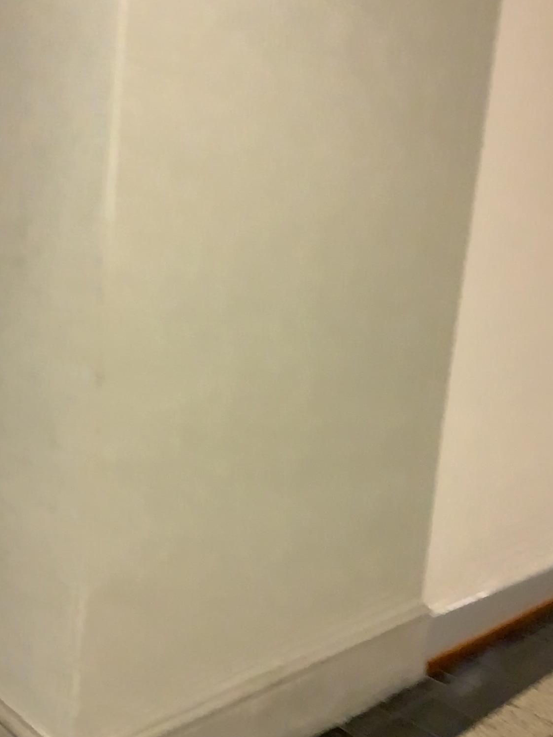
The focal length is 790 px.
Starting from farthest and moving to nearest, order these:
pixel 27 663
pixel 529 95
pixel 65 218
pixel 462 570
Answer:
pixel 462 570 > pixel 529 95 > pixel 27 663 > pixel 65 218

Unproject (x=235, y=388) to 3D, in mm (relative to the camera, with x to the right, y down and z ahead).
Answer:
(-100, 51, 1950)

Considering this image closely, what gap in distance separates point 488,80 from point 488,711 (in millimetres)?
2112

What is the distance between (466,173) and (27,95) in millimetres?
1371

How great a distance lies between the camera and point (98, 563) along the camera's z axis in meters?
1.75

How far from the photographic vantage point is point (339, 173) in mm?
2106

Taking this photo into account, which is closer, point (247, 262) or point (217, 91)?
point (217, 91)

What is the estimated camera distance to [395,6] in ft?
7.05

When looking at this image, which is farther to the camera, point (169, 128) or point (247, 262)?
point (247, 262)

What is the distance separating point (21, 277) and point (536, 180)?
1.91 meters

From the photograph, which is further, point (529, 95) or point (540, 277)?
point (540, 277)

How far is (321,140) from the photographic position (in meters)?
2.03

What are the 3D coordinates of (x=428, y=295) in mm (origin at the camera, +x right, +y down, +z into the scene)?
(487, -231, 2517)

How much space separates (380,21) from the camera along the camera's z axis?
6.94ft

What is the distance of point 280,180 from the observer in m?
1.95

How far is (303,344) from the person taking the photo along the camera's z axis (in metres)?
2.10

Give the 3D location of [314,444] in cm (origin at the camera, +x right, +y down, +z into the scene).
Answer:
(11, 21, 220)

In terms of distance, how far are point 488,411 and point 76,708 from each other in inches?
70.8

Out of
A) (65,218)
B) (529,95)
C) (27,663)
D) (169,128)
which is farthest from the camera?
(529,95)

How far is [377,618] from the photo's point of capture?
2.59m

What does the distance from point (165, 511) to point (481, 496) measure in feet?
5.11

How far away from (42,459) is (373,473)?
1.02 metres

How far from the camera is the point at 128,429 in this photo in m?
1.74
